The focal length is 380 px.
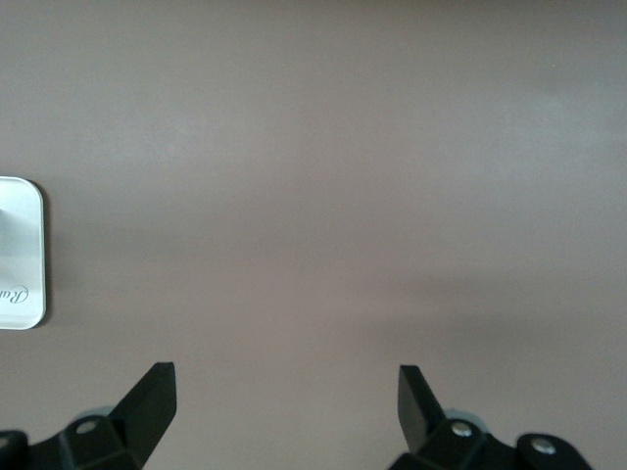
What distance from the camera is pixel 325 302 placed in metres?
0.566

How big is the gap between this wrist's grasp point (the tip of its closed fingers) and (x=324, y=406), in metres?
0.471

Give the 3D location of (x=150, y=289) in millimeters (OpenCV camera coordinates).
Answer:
(-245, 78, 559)

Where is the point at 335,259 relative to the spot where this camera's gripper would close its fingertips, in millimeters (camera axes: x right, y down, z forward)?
(39, -25, 394)

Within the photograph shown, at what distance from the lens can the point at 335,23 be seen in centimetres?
51.7

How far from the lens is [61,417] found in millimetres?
581

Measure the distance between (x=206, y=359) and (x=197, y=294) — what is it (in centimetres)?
10.3

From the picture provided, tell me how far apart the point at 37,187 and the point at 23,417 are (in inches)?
14.04

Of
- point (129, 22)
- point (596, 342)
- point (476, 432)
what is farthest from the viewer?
point (596, 342)

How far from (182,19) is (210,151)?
0.180 meters

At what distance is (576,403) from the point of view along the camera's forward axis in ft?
1.949

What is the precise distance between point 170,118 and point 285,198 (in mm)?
194

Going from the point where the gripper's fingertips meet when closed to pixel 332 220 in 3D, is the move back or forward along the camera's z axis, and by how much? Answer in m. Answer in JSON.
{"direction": "forward", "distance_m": 0.387}

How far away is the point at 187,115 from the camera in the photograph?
0.528 metres

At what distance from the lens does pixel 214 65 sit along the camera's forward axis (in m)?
0.521

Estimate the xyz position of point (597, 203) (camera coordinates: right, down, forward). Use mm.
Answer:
(416, -49, 555)

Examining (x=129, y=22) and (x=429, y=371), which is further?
(x=429, y=371)

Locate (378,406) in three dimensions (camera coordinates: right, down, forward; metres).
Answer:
(0.098, 0.266, 0.589)

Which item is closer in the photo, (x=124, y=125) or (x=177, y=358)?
(x=124, y=125)

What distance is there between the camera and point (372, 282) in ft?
1.849

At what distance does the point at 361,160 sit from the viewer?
54.1 centimetres

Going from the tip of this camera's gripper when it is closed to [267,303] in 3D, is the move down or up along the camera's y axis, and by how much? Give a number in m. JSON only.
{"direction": "down", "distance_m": 0.039}

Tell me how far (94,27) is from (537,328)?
2.536 feet

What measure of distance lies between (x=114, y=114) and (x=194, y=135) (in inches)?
4.54

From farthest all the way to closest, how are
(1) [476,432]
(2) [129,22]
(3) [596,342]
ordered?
(3) [596,342] > (2) [129,22] > (1) [476,432]

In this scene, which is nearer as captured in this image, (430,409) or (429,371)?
(430,409)

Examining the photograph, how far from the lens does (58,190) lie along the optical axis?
538 millimetres
